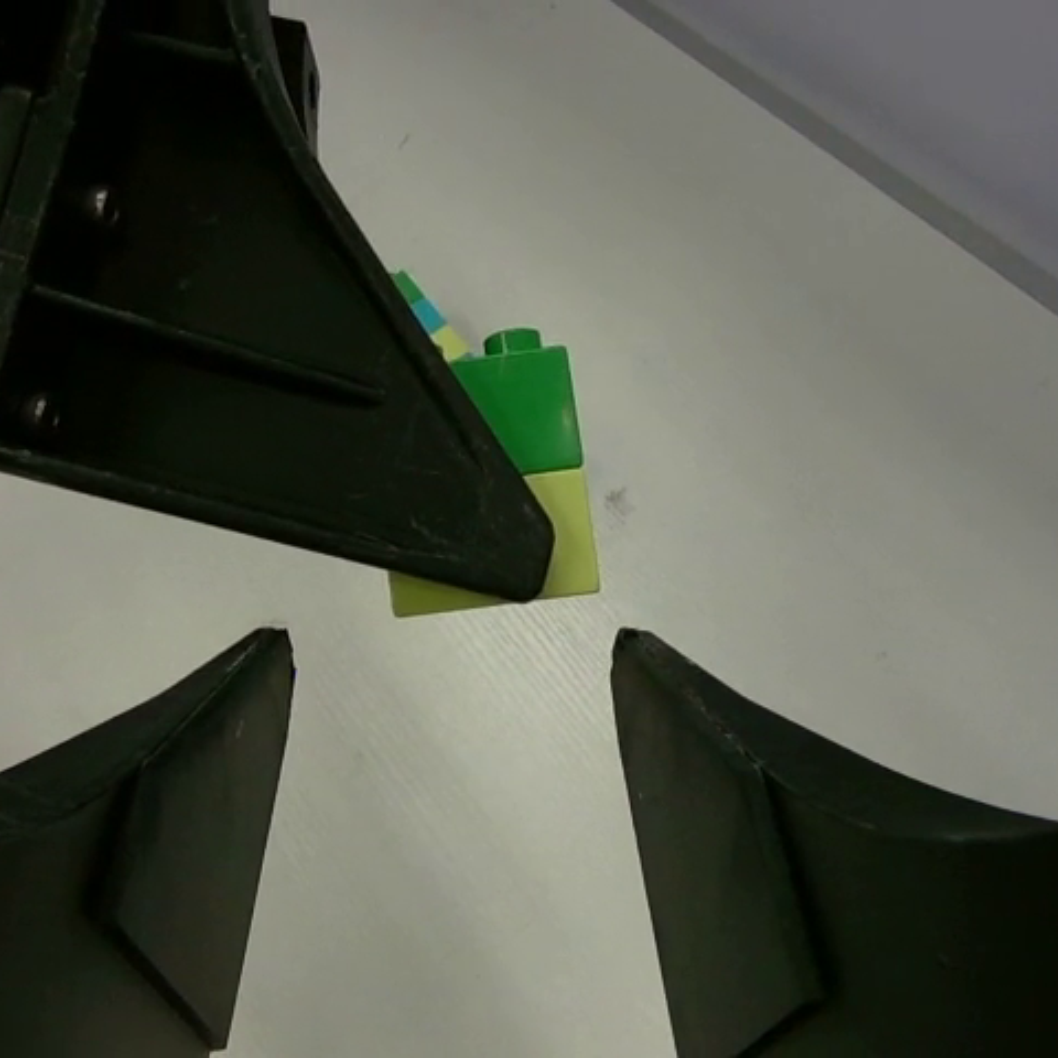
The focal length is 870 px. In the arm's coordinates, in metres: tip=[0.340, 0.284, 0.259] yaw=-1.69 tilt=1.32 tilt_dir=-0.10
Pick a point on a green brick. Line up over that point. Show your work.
Green brick: at (516, 384)
Where the gripper would land: (448, 647)
Error right in the picture ≈ 0.013 m
Error up in the picture ≈ 0.030 m
Picture right, in the arm's axes = (cos(yaw), sin(yaw)) = (cos(-1.69), sin(-1.69)) = (-0.119, -0.993)
Picture up, in the arm's axes = (-sin(yaw), cos(yaw)) = (0.993, -0.119)
Move = error right · picture right + error up · picture up = 0.013 · (-0.119, -0.993) + 0.030 · (0.993, -0.119) = (0.028, -0.016) m
Target = tip + move = (0.340, 0.284) + (0.028, -0.016) = (0.368, 0.268) m
Distance to move = √(0.028² + (-0.016)²) = 0.032 m
Lined up before moving (within 0.02 m)? 0.032 ≥ 0.02, so no
